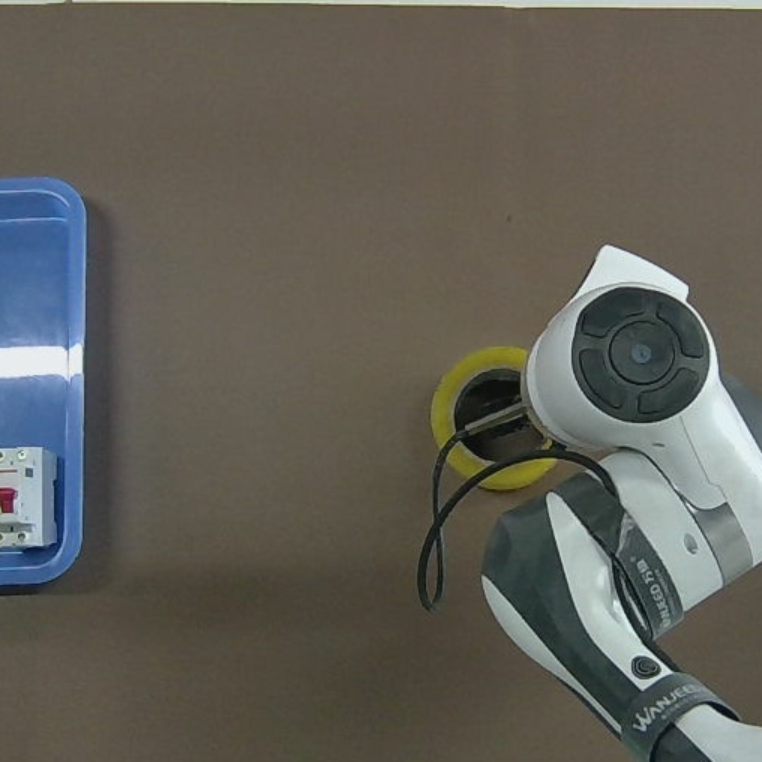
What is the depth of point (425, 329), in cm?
87.3
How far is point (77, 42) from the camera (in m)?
0.890
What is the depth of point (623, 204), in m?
0.880
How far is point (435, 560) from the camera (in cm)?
84.6
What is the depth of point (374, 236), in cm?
87.7
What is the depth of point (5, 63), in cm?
88.9
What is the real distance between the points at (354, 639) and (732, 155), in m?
0.520
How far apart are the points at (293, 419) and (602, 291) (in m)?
0.405
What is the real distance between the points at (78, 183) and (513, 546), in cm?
56.3
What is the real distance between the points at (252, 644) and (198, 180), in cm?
39.6
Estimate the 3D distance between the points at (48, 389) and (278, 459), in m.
0.199
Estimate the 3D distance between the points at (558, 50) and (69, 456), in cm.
53.7
